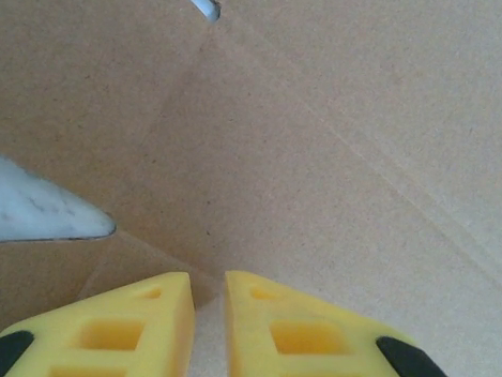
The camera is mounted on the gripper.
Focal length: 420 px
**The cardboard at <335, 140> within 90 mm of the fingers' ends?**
yes

